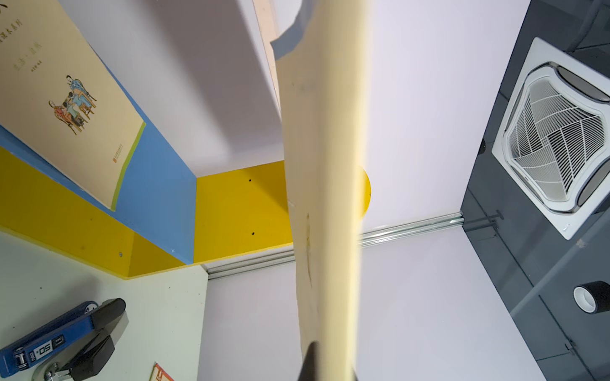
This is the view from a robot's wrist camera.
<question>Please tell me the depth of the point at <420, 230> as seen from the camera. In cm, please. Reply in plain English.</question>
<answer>From the viewpoint of this photo, the point at <420, 230> is 97.6 centimeters away.</answer>
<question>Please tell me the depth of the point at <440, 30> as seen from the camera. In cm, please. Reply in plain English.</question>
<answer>From the viewpoint of this photo, the point at <440, 30> is 55.4 centimeters away.</answer>
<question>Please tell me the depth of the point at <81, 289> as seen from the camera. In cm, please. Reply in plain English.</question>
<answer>From the viewpoint of this photo, the point at <81, 289> is 51.6 centimeters away.</answer>
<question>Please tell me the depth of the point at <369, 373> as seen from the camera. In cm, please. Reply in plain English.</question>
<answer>From the viewpoint of this photo, the point at <369, 373> is 77.3 centimeters away.</answer>
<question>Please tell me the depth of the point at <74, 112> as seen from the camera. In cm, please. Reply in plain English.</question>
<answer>From the viewpoint of this photo, the point at <74, 112> is 36.7 centimeters away.</answer>
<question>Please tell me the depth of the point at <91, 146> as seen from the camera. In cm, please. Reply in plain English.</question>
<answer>From the viewpoint of this photo, the point at <91, 146> is 38.8 centimeters away.</answer>
